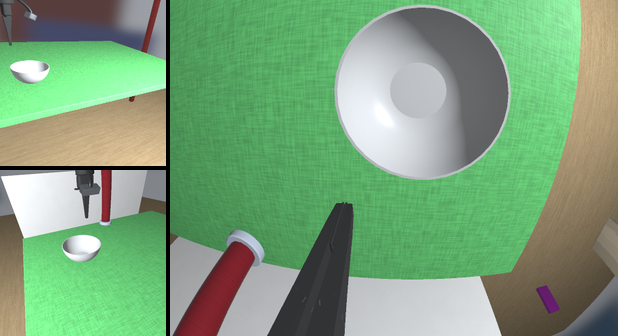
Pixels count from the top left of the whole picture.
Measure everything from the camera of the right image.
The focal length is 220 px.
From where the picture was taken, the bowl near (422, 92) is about 0.260 m away.
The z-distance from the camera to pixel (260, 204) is 0.326 m.
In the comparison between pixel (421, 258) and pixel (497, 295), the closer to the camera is pixel (421, 258).
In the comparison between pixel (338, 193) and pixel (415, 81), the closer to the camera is pixel (415, 81).
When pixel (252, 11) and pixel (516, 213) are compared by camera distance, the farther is pixel (516, 213).
